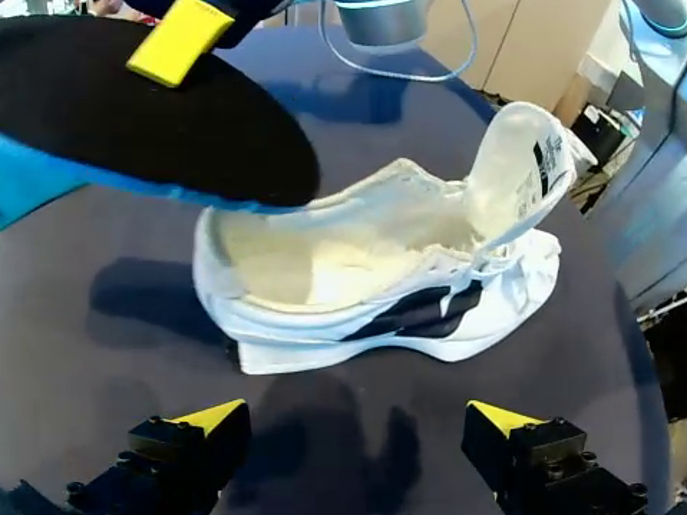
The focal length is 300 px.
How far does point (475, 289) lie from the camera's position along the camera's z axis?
186 mm

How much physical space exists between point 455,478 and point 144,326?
0.912ft

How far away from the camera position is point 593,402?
20.2 centimetres

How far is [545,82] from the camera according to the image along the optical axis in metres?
1.973

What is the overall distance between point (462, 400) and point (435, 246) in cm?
14.5

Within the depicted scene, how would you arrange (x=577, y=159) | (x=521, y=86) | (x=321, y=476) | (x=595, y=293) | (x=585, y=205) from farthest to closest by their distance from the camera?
(x=521, y=86) > (x=577, y=159) > (x=585, y=205) > (x=595, y=293) > (x=321, y=476)

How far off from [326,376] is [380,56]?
666mm

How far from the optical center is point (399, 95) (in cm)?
46.1

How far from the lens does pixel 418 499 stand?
160 mm

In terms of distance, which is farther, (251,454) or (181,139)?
(251,454)

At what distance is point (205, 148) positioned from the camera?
78 millimetres

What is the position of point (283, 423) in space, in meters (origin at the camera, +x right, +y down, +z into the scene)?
(-0.044, 0.115, 0.186)

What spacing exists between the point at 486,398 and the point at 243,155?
0.777 ft

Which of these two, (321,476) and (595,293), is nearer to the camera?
(321,476)

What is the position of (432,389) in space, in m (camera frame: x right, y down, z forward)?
(0.068, 0.100, 0.208)

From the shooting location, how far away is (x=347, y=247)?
8.30 inches

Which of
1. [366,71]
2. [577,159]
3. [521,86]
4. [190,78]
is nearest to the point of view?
[190,78]

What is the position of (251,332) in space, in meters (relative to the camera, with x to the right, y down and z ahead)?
(-0.051, 0.040, 0.158)

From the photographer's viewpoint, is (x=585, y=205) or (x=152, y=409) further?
(x=585, y=205)

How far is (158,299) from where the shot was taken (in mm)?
227

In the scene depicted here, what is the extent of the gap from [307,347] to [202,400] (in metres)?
0.094

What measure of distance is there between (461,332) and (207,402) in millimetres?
191

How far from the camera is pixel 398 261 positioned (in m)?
0.230
